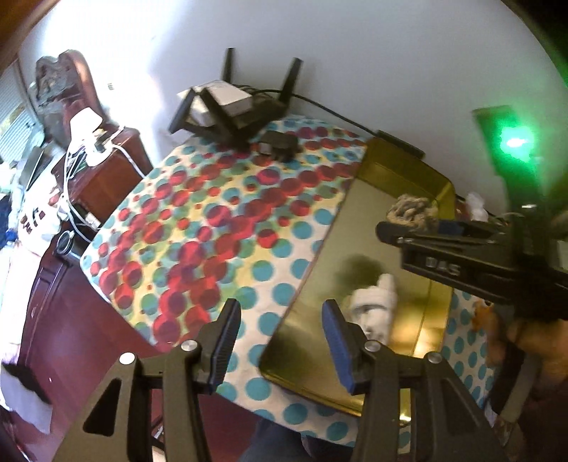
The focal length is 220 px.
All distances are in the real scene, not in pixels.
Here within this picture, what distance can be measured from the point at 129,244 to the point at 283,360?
0.752ft

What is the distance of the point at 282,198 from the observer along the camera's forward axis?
27.4 cm

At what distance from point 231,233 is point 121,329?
906 millimetres

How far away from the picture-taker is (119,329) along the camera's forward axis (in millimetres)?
729

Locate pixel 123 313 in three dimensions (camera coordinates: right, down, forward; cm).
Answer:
(-17.8, 7.8, 19.1)

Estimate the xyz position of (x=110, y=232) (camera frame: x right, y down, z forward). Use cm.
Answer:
(-23.6, -1.8, 23.5)

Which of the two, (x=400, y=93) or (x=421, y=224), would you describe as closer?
(x=421, y=224)

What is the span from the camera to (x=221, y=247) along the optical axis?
0.782 feet

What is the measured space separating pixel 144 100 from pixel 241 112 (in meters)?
0.532

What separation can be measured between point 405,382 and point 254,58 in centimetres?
49.7

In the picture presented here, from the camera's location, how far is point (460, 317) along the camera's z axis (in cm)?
20.8

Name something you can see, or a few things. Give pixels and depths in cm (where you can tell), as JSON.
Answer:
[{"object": "white plush toy", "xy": [373, 302], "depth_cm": 18.0}, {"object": "green flare", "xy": [514, 141]}]

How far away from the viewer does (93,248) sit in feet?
0.726

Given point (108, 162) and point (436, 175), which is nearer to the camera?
point (436, 175)

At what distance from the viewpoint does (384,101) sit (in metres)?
0.282

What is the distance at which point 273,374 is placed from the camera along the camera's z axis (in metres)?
0.178

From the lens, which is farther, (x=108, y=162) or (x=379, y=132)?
(x=108, y=162)

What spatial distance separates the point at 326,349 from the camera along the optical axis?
191 mm
